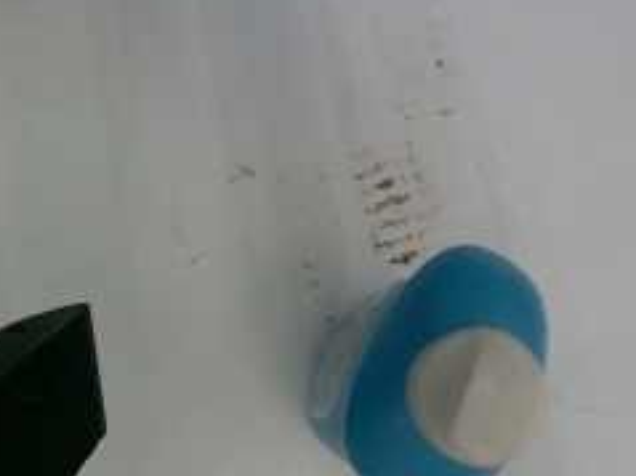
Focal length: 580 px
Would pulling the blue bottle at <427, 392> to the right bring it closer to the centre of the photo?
no

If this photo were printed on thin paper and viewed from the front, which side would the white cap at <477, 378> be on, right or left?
right

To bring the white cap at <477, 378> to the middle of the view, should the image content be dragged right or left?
left

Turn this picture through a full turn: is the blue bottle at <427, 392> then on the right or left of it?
right

